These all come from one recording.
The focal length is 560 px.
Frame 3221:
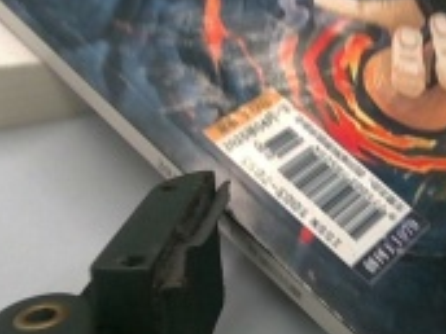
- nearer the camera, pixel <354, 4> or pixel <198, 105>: pixel <198, 105>
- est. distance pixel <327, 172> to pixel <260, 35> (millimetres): 36
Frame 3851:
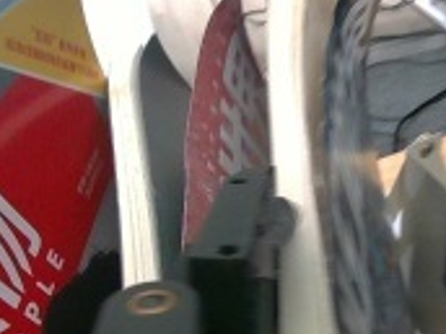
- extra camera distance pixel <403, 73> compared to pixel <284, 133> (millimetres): 1688
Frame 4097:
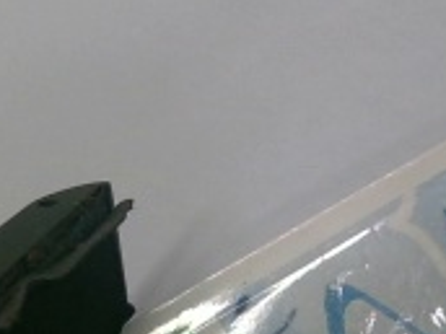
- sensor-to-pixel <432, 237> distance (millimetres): 107
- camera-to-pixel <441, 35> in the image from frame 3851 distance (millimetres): 1952
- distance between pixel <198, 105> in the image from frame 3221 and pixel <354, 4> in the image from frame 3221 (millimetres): 51
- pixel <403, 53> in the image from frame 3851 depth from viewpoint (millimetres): 1906
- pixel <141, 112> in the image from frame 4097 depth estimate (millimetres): 138
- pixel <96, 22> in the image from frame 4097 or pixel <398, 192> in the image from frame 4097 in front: pixel <398, 192> in the image from frame 4097
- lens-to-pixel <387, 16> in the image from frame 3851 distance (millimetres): 2111
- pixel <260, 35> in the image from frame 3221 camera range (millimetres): 129
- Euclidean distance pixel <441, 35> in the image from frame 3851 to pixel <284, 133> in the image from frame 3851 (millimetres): 2043
